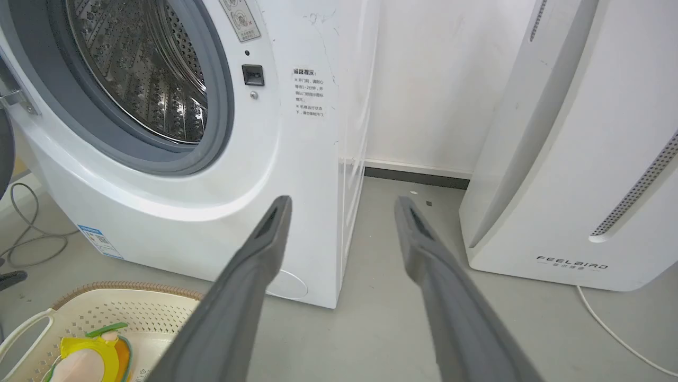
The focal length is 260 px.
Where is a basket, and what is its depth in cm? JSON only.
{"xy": [154, 306], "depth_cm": 46.7}
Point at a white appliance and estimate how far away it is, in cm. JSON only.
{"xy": [192, 115], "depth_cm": 57.2}
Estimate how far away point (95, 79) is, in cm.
43.9
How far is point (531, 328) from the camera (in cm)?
54.4
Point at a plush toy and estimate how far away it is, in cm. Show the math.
Position in the image: (97, 354)
Edges: (60, 352), (131, 352)
Size in pixels = 131 − 60 = 71 px
Physical size ≈ 10.9 cm
Distance from the camera = focal length × physical size / size in pixels = 260 × 10.9 / 71 = 39.9 cm
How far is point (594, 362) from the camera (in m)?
0.48
